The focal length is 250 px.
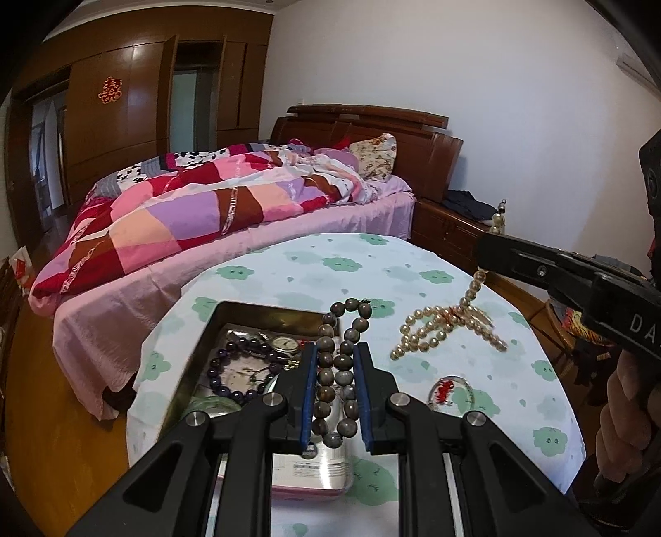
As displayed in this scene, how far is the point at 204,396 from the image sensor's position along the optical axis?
0.213m

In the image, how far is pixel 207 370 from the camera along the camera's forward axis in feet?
0.787

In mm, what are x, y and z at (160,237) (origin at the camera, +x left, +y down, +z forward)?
(531, -146, 642)

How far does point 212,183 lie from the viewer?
94.8 centimetres

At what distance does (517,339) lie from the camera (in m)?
0.324

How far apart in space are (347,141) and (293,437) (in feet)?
6.593

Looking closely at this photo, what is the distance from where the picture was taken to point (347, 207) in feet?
3.983

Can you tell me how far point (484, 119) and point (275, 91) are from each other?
8.291 feet

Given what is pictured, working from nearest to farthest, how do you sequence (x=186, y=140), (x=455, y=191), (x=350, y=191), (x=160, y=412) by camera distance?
(x=160, y=412) → (x=350, y=191) → (x=455, y=191) → (x=186, y=140)

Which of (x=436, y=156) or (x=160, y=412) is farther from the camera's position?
(x=436, y=156)

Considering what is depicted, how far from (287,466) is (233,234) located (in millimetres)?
805

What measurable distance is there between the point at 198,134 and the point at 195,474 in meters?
3.991

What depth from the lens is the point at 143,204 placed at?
0.714 metres

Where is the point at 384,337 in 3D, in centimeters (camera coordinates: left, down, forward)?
(-6.8, 7.0, 32.6)

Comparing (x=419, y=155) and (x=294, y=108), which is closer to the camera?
(x=419, y=155)

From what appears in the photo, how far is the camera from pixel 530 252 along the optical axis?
88mm

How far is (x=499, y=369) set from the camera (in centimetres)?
28.3

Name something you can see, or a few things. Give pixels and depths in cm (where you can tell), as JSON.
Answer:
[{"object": "bangle", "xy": [450, 390]}, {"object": "open tin", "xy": [264, 310], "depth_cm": 28.8}, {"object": "wardrobe", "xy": [136, 115]}, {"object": "bed", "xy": [231, 215], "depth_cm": 81.8}, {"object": "bead bracelet", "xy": [235, 371]}, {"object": "watch", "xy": [285, 343], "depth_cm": 28.2}]
